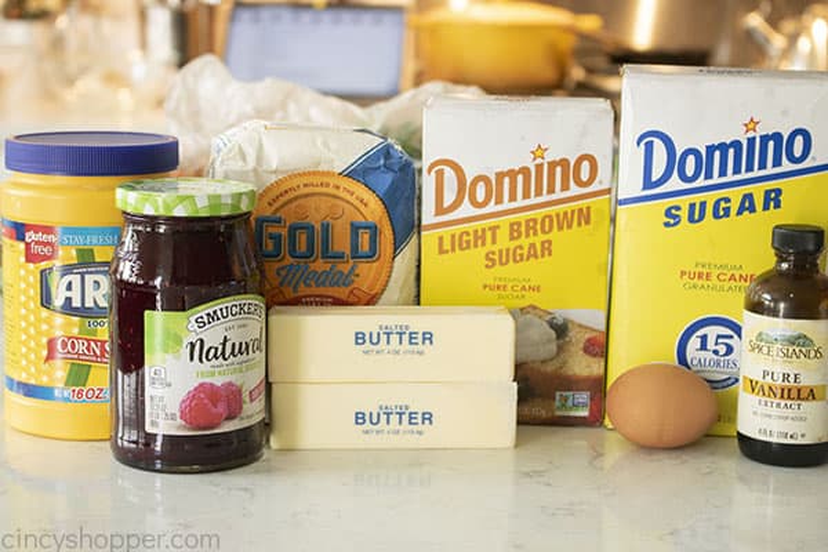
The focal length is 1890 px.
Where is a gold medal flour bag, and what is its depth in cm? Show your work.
Location: (326, 213)
Edges: (243, 124), (411, 301)
Span in pixels = √((411 − 243)² + (301 − 124)²) = 244 px
Physical span ≈ 12.6 cm
Distance from the camera = focal length × physical span ÷ span in pixels = 1890 × 12.6 ÷ 244 = 97.6 cm
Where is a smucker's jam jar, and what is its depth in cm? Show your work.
Location: (188, 327)
Edges: (185, 178), (188, 471)
Span in pixels = √((188 − 185)² + (471 − 178)²) = 293 px
Physical span ≈ 13.9 cm
Distance from the camera = focal length × physical span ÷ span in pixels = 1890 × 13.9 ÷ 293 = 89.7 cm
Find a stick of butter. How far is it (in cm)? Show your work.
Location: (389, 342)
Edges: (268, 345), (514, 342)
Span in pixels = √((514 − 268)² + (345 − 342)²) = 246 px
Physical span ≈ 12.2 cm
Distance from the camera = focal length × physical span ÷ span in pixels = 1890 × 12.2 ÷ 246 = 93.7 cm
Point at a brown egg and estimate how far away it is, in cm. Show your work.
Location: (661, 406)
Edges: (607, 400), (718, 410)
Span in pixels = √((718 − 607)² + (410 − 400)²) = 111 px
Physical span ≈ 5.5 cm
Distance from the camera = focal length × physical span ÷ span in pixels = 1890 × 5.5 ÷ 111 = 93.6 cm
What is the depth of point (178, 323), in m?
0.889
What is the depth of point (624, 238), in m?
0.966
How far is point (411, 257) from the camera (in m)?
0.992
